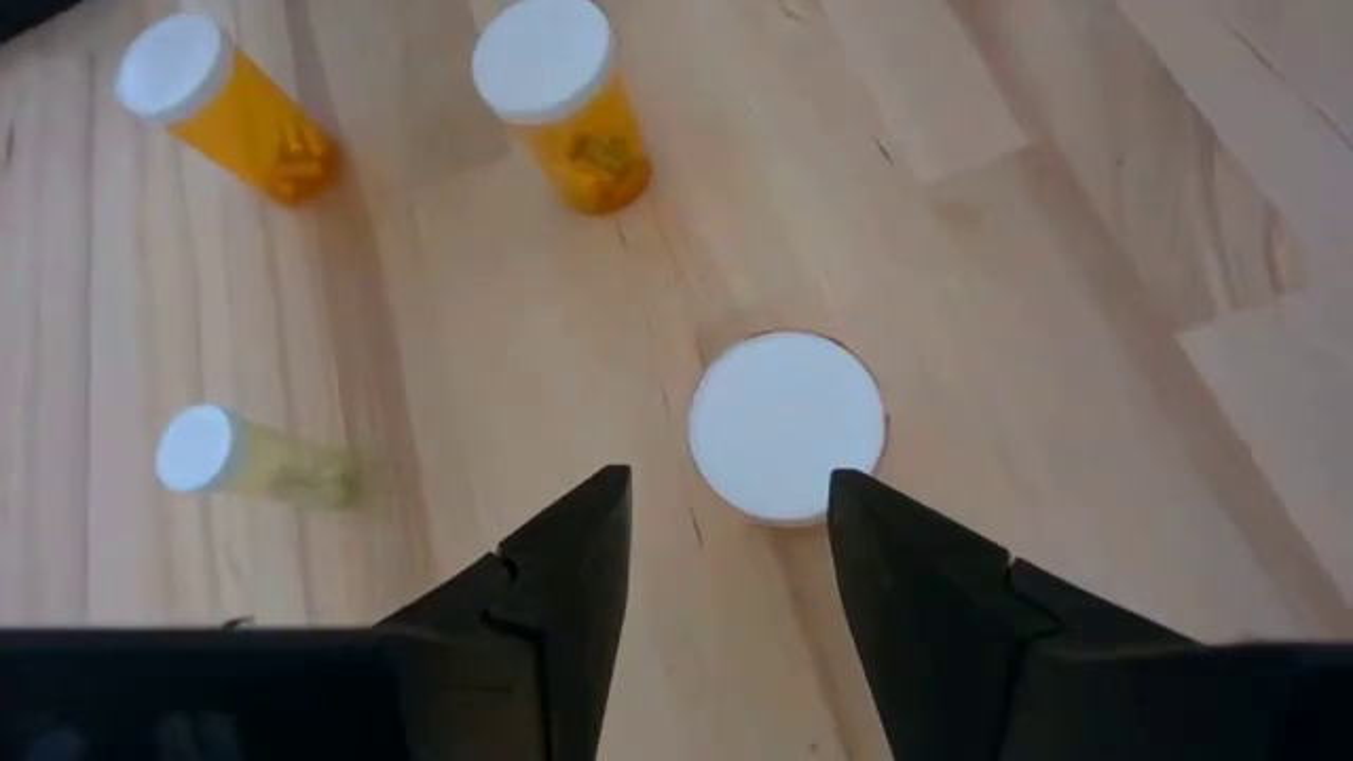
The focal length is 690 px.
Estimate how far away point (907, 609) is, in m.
0.08
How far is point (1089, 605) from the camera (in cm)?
6.4
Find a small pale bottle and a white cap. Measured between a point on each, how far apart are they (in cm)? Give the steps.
Small pale bottle: at (223, 453), depth ≈ 19.5 cm
White cap: at (546, 43), depth ≈ 20.9 cm
Gap in the image plane ≈ 15.4 cm
Depth gap = 20.9 - 19.5 = 1.4 cm
Total distance = sqrt(gap in the image plane^2 + depth gap^2) = sqrt(15.4^2 + 1.4^2) = 15.5 cm
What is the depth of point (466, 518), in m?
0.24
